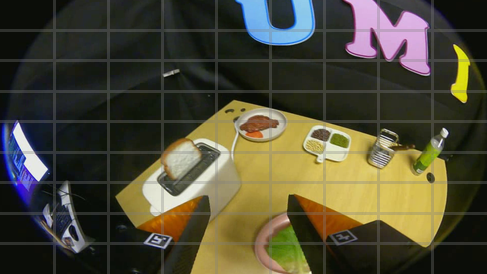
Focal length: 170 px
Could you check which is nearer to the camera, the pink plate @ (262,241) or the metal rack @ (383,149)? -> The pink plate.
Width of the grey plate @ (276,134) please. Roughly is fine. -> Around 0.21 meters.
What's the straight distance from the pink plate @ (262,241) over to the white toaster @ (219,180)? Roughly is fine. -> Around 0.19 meters.
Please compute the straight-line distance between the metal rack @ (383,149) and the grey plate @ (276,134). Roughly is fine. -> Around 0.38 meters.
